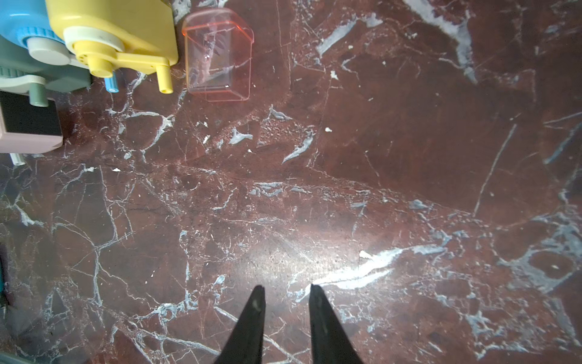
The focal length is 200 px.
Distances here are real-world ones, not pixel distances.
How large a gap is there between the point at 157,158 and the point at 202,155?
0.064m

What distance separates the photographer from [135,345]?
0.905 ft

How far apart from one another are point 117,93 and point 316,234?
27.9 centimetres

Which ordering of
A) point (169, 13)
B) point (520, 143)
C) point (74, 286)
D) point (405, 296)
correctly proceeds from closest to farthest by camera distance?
point (520, 143) → point (405, 296) → point (169, 13) → point (74, 286)

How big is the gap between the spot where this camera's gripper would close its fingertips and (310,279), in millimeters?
100

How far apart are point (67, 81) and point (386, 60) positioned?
346mm

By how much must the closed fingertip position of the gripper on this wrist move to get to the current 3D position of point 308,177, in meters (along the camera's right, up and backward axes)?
(0.019, 0.052, -0.084)

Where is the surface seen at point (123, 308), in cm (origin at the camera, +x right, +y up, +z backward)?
(-22.1, -16.3, -27.7)

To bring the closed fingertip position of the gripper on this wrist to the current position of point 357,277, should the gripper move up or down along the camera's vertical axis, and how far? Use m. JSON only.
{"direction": "down", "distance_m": 0.026}

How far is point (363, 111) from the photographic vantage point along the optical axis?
16.0 centimetres

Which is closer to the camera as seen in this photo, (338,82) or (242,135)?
(338,82)

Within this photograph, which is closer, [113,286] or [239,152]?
[239,152]

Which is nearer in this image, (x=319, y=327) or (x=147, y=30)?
(x=319, y=327)

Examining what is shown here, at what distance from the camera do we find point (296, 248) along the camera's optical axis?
188 millimetres

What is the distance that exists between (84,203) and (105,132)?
0.106 metres

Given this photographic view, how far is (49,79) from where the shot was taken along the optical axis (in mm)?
224

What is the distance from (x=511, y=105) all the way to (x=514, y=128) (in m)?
0.014

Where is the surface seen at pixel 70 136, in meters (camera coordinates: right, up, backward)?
(-0.299, 0.055, -0.283)

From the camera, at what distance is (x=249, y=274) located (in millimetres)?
207

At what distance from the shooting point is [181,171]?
0.225 m

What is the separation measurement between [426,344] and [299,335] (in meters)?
0.105

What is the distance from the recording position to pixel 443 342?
15.6cm

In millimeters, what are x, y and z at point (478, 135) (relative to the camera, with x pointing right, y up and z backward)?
(130, 27, -138)

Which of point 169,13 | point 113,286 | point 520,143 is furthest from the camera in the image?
point 113,286

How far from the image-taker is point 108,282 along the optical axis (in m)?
0.283

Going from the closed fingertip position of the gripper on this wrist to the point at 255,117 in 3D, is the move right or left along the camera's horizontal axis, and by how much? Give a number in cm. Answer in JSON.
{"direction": "left", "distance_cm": 2.9}

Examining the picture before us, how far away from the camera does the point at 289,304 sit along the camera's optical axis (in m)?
0.195
